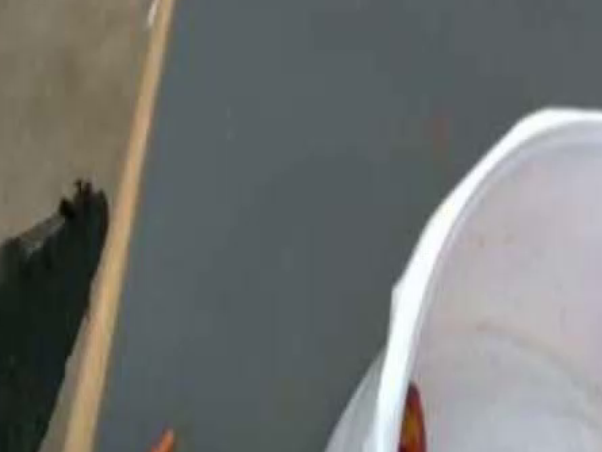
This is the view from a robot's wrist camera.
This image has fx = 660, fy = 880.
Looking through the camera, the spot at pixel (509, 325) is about 26.8cm away.
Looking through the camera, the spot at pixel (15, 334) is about 9.3cm away.
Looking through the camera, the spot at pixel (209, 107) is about 26.5cm away.
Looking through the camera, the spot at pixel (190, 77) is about 26.7cm away.
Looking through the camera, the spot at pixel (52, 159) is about 102.3cm away.
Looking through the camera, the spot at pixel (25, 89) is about 104.4cm away.
